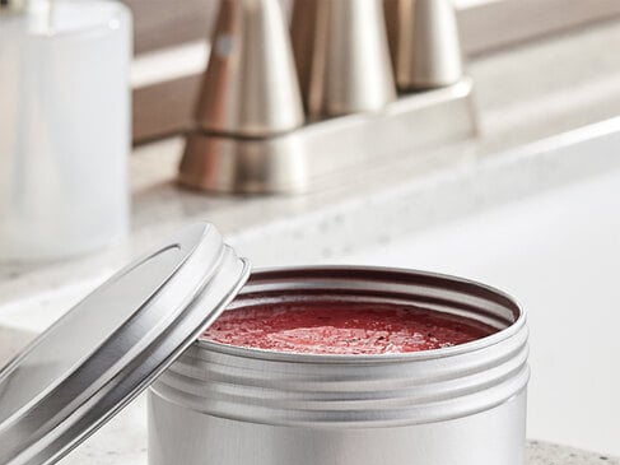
Let me know the depth of the red contents in tin at x=341, y=328. Reply in plain English.
The camera is 63.1 cm from the red contents in tin at x=341, y=328.
